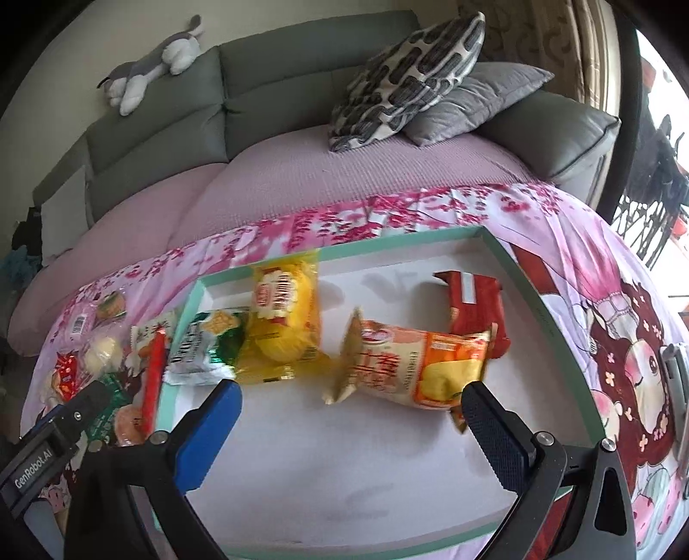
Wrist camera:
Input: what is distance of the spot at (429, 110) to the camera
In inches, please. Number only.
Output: 15.3
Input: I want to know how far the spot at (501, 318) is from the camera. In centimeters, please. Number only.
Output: 16.0
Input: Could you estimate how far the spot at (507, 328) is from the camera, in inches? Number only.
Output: 7.1
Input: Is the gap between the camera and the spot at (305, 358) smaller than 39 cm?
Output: Yes.
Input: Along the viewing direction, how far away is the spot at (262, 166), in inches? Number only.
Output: 18.5
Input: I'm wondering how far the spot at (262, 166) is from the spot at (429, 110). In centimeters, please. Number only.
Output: 35.0
